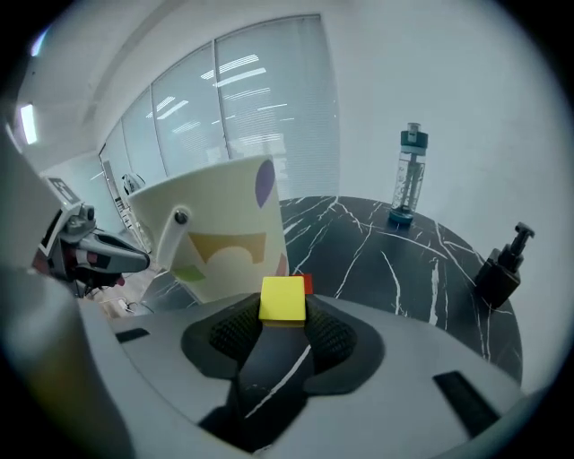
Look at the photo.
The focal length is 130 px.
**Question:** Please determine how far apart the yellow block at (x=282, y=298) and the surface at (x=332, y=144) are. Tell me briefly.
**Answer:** Estimated: 133.7 cm.

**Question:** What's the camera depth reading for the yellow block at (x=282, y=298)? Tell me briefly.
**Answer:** Roughly 9.1 cm.

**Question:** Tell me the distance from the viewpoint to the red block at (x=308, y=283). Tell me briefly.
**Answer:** Looks like 17.5 cm.

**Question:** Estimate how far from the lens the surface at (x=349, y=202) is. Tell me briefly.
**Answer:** About 48.2 cm from the camera.

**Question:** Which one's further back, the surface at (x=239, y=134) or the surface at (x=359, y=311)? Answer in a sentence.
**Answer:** That's the surface at (x=239, y=134).

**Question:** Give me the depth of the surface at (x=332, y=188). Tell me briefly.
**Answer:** Depth: 128.6 cm.

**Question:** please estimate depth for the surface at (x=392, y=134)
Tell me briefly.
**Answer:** Around 79.4 cm.

